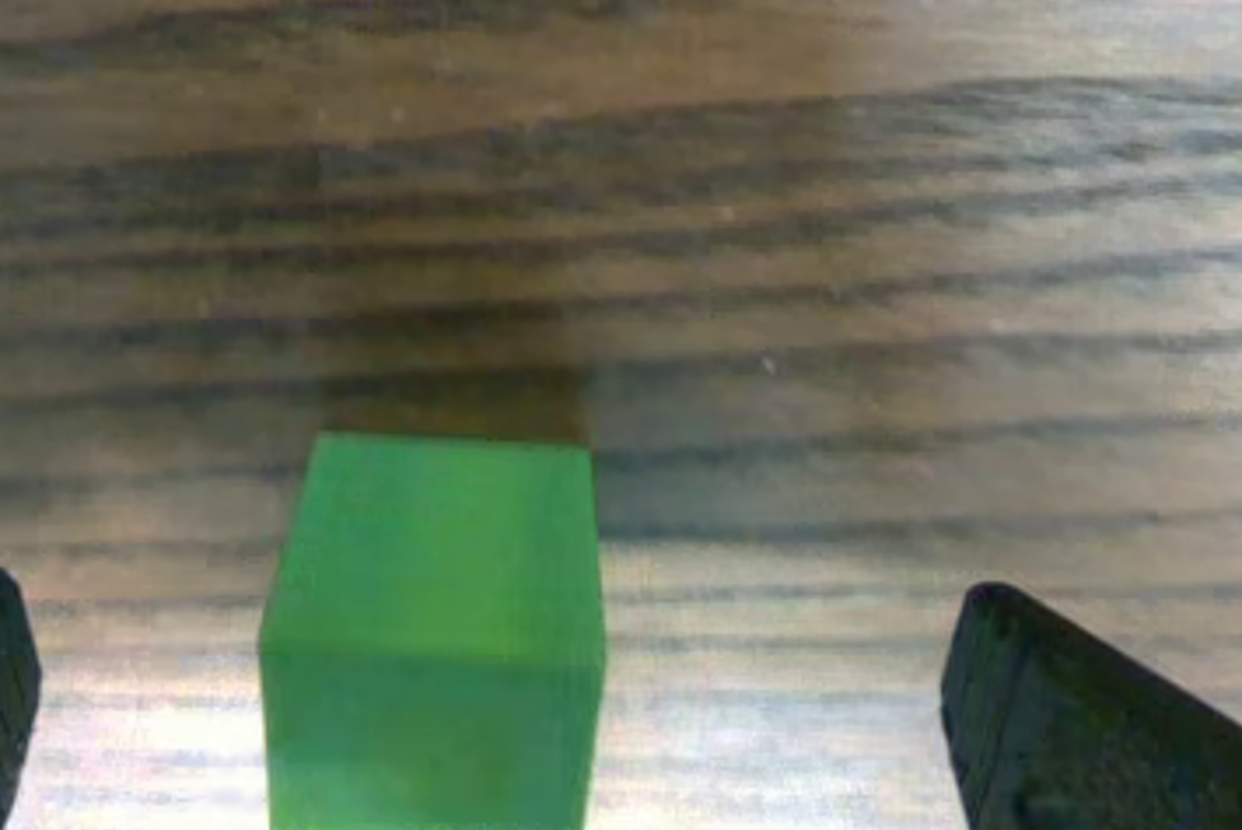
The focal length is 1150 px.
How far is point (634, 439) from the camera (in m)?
0.106
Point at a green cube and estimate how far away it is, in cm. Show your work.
Position in the image: (435, 607)
Opposite edges: (260, 643), (602, 665)
Apparent span = √((602 − 260)² + (665 − 643)²) = 343 px
Actual span ≈ 2.5 cm
Depth = focal length × actual span ÷ apparent span = 1150 × 2.5 ÷ 343 = 8.4 cm
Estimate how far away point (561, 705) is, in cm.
8.5
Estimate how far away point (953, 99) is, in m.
0.091
